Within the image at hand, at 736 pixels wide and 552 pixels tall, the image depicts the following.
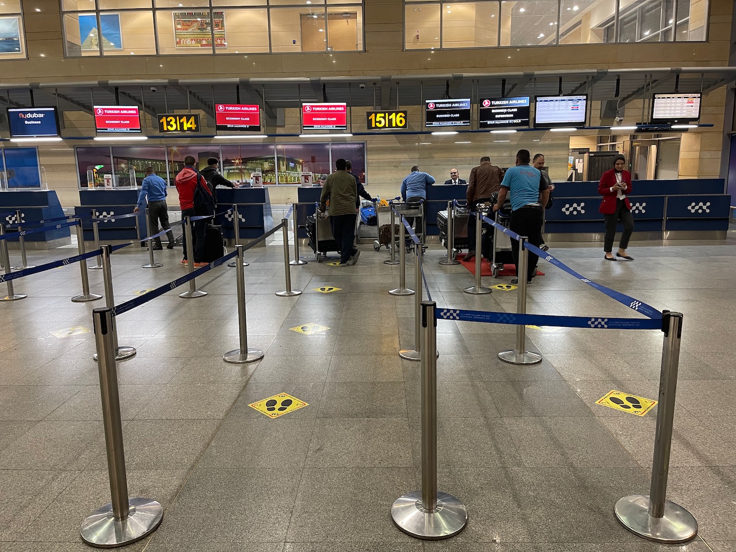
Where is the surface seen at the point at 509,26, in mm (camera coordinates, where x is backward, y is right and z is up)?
(-15617, 4319, 7606)

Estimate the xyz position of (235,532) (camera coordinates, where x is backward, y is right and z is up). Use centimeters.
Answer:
(-232, -60, -116)

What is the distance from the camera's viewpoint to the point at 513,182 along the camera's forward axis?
6.80m

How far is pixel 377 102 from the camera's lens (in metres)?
16.5

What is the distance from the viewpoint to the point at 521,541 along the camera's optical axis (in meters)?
2.22

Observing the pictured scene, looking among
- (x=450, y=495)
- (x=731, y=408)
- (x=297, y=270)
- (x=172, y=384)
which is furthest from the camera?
(x=297, y=270)

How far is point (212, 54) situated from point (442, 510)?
1639cm

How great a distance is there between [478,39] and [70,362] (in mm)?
14879

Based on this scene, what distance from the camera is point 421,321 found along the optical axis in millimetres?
2309

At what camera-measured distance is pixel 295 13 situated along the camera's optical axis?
626 inches

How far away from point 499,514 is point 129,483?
190 centimetres

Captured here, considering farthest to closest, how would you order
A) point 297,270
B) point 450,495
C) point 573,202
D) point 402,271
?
point 573,202, point 297,270, point 402,271, point 450,495

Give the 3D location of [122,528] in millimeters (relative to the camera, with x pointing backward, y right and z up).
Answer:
(-2344, -1125, -1155)

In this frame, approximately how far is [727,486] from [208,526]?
256 cm

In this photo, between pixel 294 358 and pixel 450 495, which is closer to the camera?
pixel 450 495

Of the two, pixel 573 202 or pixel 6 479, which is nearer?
pixel 6 479

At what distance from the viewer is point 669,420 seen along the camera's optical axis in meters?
2.26

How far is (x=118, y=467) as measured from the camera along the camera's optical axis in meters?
2.37

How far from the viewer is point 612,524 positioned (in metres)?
2.31

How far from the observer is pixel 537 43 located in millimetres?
15562

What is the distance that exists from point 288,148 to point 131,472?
16.0m

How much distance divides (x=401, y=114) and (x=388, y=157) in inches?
153

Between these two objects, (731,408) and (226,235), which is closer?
(731,408)
